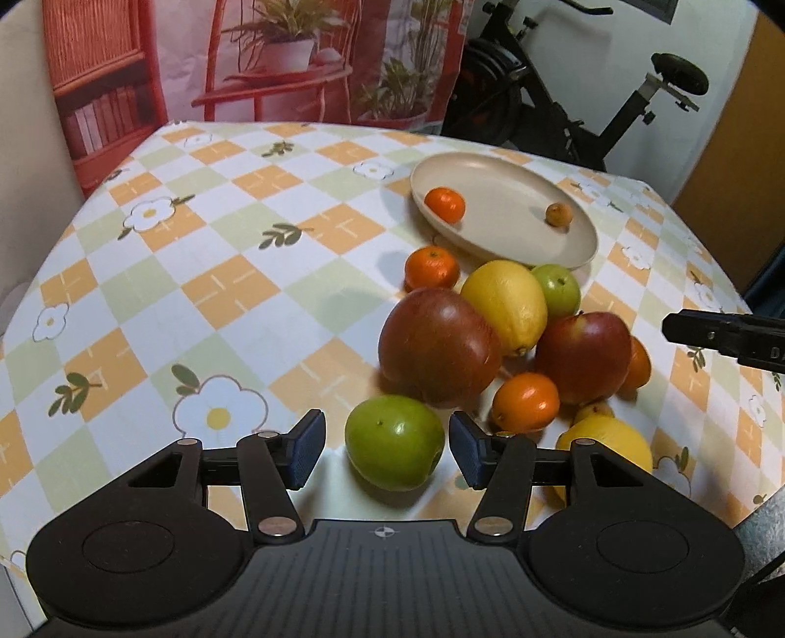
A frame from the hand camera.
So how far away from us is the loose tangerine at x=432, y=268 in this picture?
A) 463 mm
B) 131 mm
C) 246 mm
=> C
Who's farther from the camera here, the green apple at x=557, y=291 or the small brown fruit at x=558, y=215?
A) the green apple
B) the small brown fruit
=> B
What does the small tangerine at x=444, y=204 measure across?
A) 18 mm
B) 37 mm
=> B
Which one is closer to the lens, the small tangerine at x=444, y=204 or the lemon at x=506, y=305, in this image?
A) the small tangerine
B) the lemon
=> B
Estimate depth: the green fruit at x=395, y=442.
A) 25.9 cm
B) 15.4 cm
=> B
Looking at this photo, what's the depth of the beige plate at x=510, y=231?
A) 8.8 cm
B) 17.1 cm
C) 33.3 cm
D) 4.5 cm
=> C
